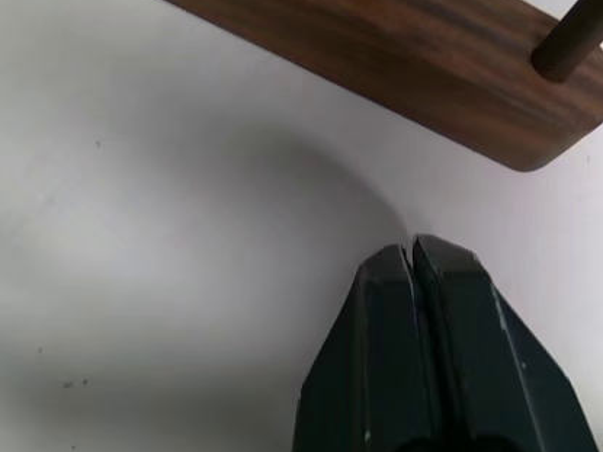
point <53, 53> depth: 10.1 centimeters
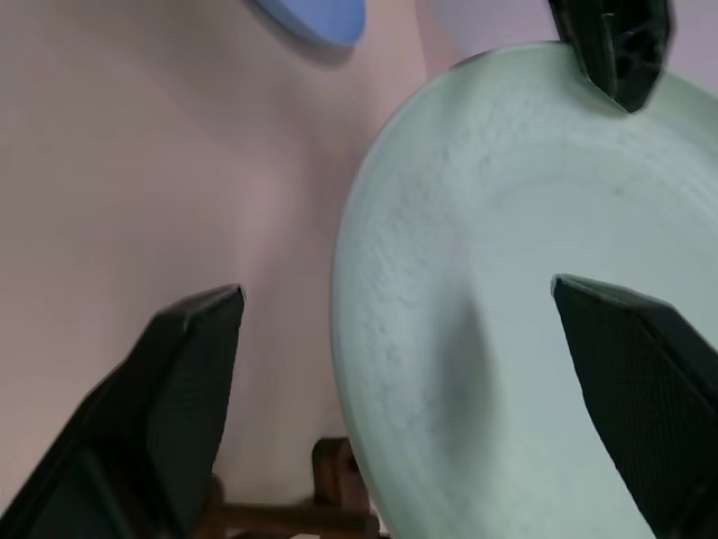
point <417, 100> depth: 13.3 centimeters
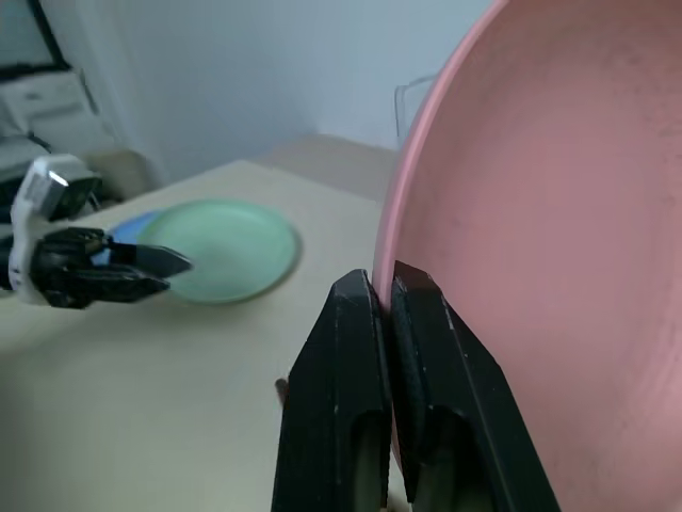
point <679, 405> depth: 15.2 centimeters
